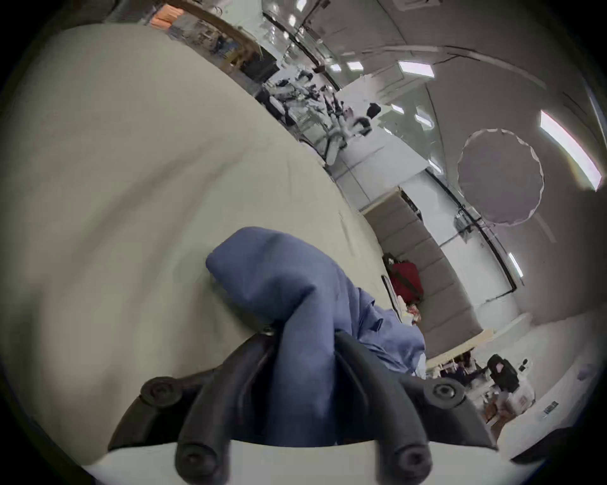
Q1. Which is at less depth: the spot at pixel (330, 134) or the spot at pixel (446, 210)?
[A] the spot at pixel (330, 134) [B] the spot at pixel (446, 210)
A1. [A] the spot at pixel (330, 134)

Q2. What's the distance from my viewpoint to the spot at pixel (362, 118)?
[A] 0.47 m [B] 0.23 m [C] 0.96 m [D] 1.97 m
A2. [D] 1.97 m

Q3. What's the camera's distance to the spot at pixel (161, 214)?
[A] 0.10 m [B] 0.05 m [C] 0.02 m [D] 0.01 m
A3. [A] 0.10 m

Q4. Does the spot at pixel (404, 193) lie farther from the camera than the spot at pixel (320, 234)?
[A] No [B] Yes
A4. [B] Yes

